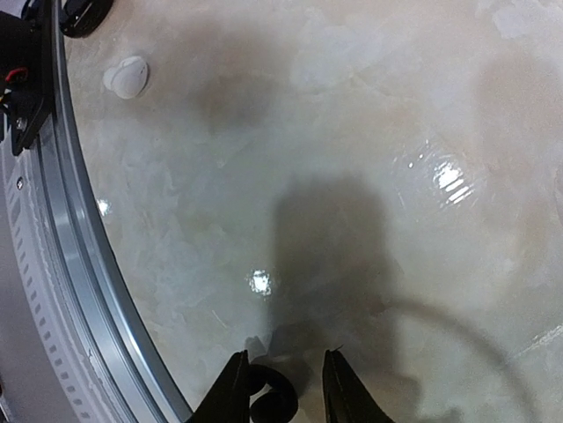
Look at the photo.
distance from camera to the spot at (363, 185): 9.3 cm
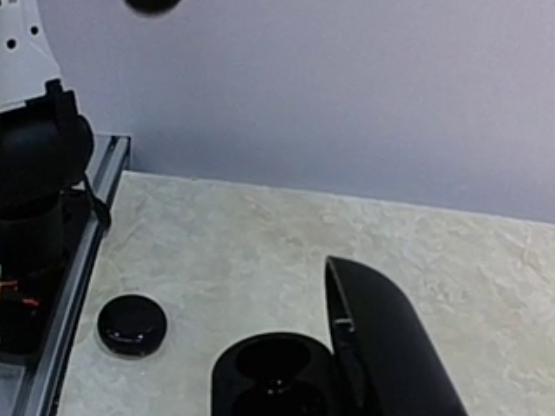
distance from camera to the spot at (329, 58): 57.8 cm
